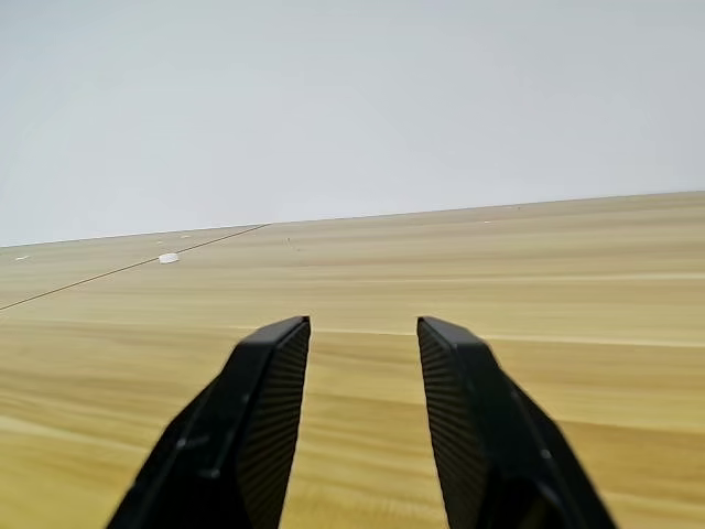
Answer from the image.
Of the surface at (434, 100) and the surface at (328, 223), which sits deeper in the scene?
Answer:
The surface at (328, 223).
More than 13in between the camera and the surface at (539, 227)? (yes/no)
Answer:
Yes.
Distance from the surface at (434, 100) to the surface at (328, 223)? A rough figure will do.
Answer:
Approx. 11in.
Work out how far the surface at (345, 105) is from the camera's viewpoint. A rough figure will do.
Answer:
Approx. 23in.
How far from the camera would you say the surface at (231, 262) is? A rough figure will do.
Answer:
Approx. 19in.
